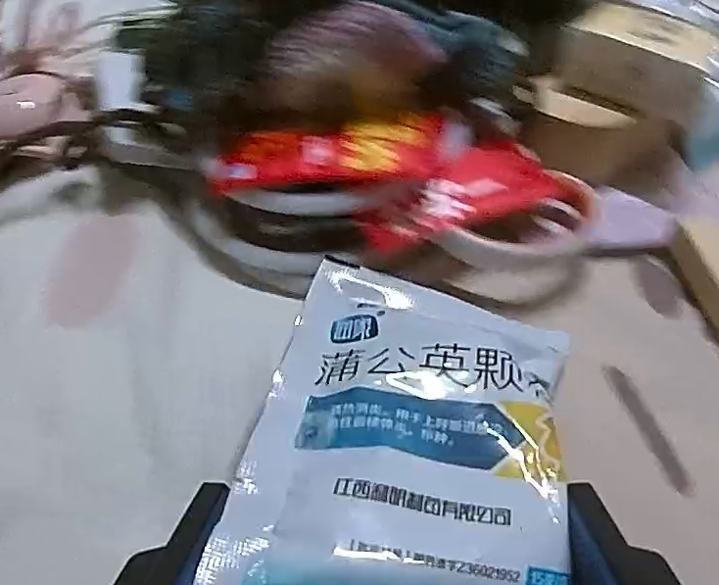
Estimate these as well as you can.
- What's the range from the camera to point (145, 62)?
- It's roughly 0.158 m from the lens.
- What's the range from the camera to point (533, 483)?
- It's roughly 0.104 m from the lens.
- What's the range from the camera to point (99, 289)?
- It's roughly 0.153 m from the lens.
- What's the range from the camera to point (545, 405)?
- It's roughly 0.118 m from the lens.
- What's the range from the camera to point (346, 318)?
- It's roughly 0.134 m from the lens.
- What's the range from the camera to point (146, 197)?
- It's roughly 0.180 m from the lens.
